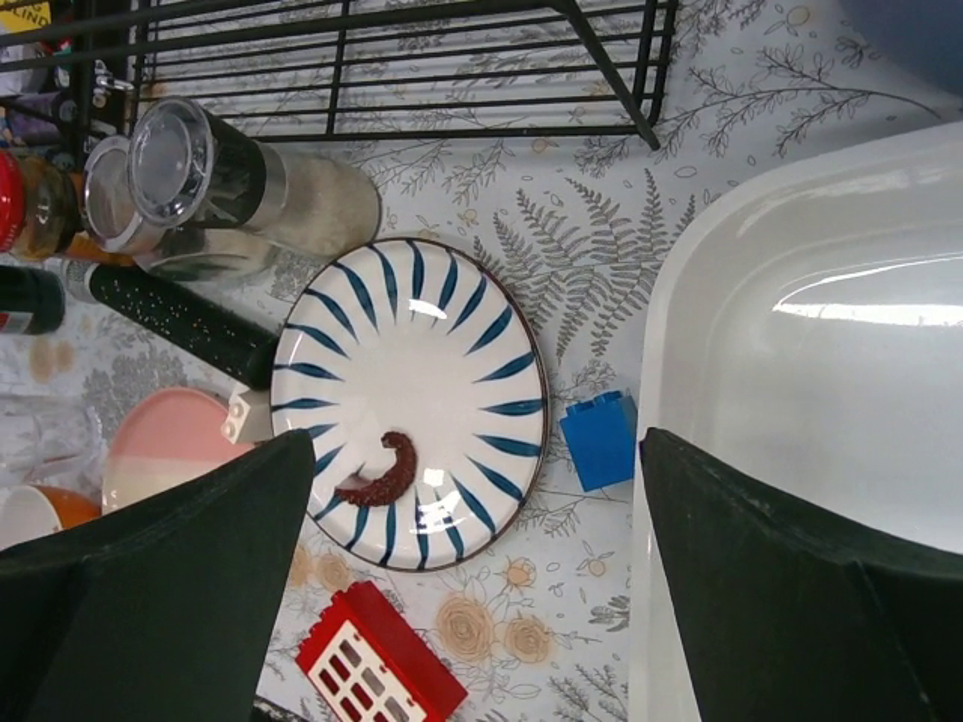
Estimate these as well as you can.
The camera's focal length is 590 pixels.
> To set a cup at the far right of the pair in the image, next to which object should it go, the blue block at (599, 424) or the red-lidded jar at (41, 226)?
the blue block
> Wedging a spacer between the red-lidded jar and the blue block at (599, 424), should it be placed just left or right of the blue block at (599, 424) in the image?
left
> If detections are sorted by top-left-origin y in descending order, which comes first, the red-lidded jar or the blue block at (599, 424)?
the blue block
